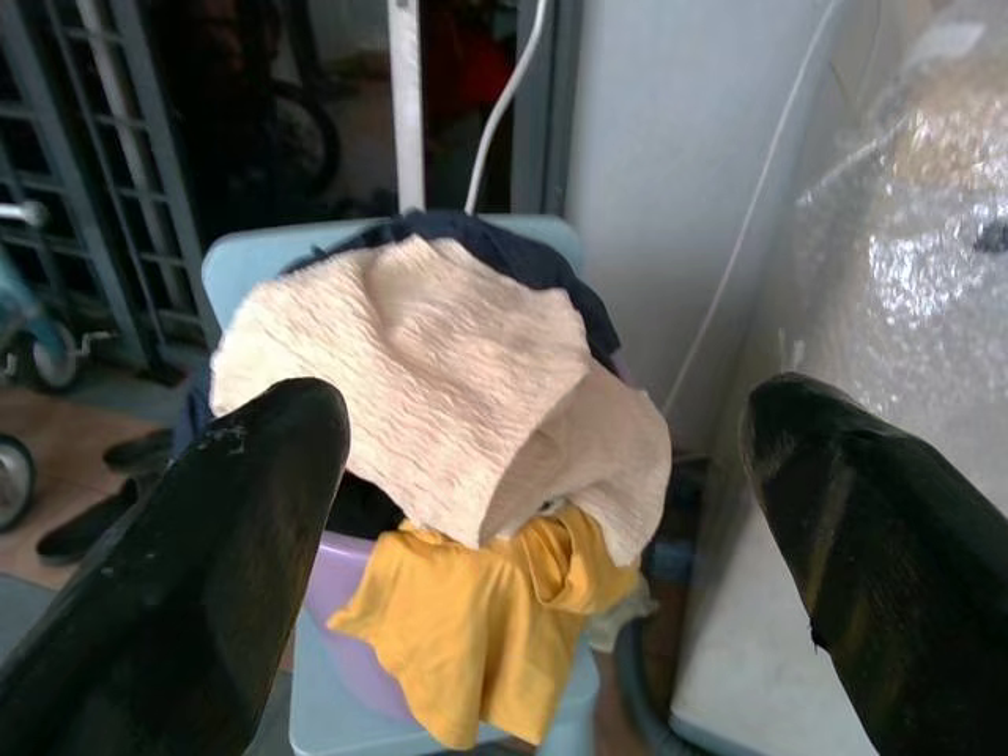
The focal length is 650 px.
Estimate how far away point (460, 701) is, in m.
0.41
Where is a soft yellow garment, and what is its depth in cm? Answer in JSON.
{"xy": [474, 630], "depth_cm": 37.9}
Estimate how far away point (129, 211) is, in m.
1.23
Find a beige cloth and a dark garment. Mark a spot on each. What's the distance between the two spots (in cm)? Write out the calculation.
Beige cloth: at (489, 416), depth ≈ 32.4 cm
Dark garment: at (520, 259), depth ≈ 43.8 cm
Difference in the image plane ≈ 10.1 cm
Depth difference = 43.8 - 32.4 = 11.4 cm
Straight-line distance = √(difference in the image plane² + depth difference²) = √(10.1² + 11.4²) = 15.2 cm
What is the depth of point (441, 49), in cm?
102.6
